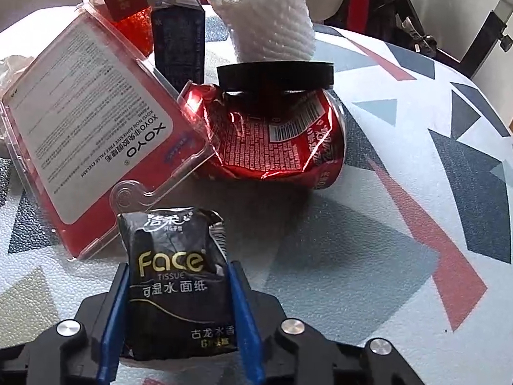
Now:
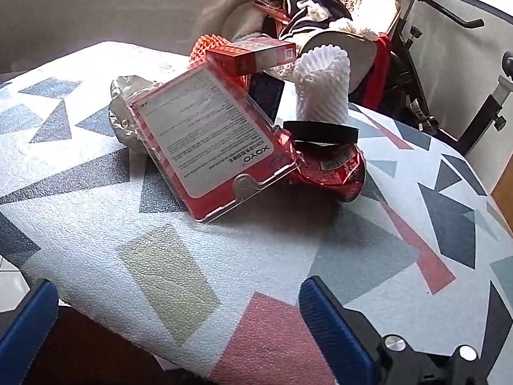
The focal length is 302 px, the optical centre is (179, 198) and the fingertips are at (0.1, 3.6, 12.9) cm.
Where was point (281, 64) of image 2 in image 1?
out of view
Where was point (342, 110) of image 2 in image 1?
[302, 37]
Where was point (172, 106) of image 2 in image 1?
[42, 88]
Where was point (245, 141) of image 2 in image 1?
[129, 121]
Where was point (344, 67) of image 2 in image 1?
out of view
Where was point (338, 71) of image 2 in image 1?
out of view
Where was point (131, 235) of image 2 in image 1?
out of view
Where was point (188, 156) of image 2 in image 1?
[57, 160]
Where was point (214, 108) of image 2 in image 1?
[88, 78]
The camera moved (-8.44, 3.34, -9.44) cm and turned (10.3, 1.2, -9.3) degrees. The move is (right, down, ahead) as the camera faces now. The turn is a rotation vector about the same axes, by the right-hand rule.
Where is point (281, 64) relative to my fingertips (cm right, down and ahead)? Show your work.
Same point in image 1: out of view, so can't triangulate
Depth by eye ≈ 29.2 cm
Right of the camera ≈ 11.1 cm
Down from the camera ≈ -14.5 cm
Offset = (right, down, depth) - fingertips = (11.1, -14.5, 29.2) - (0.1, 3.6, 12.9) = (11.0, -18.1, 16.3) cm
Is that point where the fingertips would close? no
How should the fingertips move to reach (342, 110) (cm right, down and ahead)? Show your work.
Same point in image 1: (302, 37)
Lens distortion: too large to triangulate
Depth by eye ≈ 28.0 cm
Right of the camera ≈ 17.5 cm
Down from the camera ≈ -9.4 cm
Offset = (right, down, depth) - fingertips = (17.5, -9.4, 28.0) - (0.1, 3.6, 12.9) = (17.4, -13.0, 15.1) cm
Is that point where the fingertips would close? no
